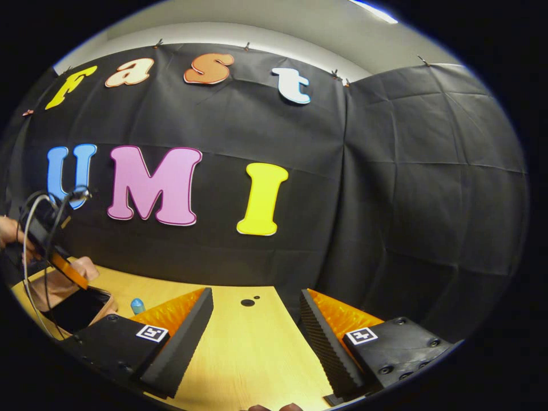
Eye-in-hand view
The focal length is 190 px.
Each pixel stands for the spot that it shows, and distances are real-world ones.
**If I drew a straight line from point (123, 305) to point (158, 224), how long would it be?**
39 cm

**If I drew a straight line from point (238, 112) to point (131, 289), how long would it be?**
96 cm

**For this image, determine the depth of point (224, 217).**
66 cm

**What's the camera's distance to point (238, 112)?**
69 cm

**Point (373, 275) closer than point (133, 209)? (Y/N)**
N

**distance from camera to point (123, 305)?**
38 cm

